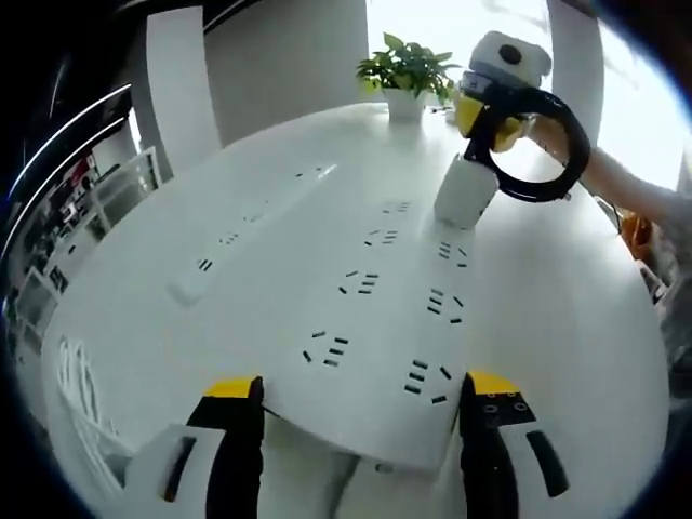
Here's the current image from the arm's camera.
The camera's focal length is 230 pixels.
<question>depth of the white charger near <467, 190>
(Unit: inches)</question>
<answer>Somewhere near 6 inches.</answer>
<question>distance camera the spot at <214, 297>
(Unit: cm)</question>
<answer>17 centimetres from the camera.</answer>
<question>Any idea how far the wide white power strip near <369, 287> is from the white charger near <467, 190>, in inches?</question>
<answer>About 4 inches.</answer>
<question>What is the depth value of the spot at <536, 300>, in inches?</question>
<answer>Roughly 6 inches.</answer>
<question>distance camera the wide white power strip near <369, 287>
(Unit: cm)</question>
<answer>The depth is 13 centimetres.</answer>
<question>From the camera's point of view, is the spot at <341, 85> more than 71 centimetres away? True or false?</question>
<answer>true</answer>
